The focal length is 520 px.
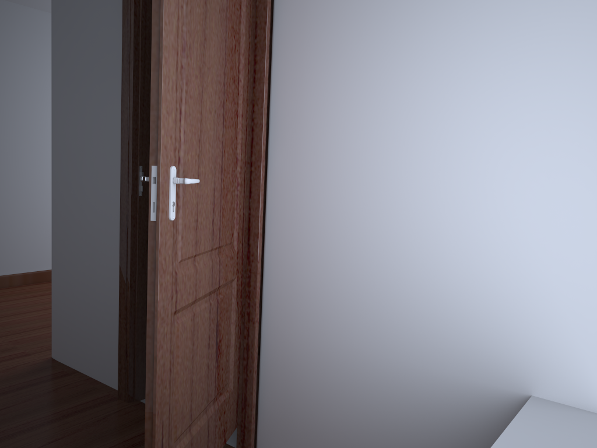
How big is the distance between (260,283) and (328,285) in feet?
1.10

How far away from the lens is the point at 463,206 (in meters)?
1.48

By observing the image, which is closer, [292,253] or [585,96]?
[585,96]

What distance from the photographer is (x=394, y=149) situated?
5.26 feet

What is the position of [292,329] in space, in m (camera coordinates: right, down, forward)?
(-0.02, 0.38, 1.88)

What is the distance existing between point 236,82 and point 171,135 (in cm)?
54

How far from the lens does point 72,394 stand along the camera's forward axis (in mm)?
2523

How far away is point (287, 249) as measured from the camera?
188 centimetres

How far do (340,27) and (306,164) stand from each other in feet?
1.53

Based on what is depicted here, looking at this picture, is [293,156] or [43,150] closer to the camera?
[293,156]

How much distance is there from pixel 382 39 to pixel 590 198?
760mm

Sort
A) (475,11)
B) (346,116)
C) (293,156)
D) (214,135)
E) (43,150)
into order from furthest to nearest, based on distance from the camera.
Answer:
(43,150) → (293,156) → (346,116) → (214,135) → (475,11)

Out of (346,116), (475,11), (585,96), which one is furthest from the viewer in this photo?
(346,116)

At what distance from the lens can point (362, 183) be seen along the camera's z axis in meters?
1.68

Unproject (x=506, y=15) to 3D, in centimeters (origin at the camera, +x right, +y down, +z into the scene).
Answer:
(56, -56, 138)

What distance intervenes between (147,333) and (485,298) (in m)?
0.92

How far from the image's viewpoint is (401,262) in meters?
1.61

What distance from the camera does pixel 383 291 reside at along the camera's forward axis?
1651 mm

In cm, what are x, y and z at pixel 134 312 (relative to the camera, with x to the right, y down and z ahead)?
(-77, 42, 243)

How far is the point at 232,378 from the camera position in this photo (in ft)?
6.28

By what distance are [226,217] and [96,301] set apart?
4.21 feet

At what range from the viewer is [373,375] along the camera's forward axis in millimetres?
1687
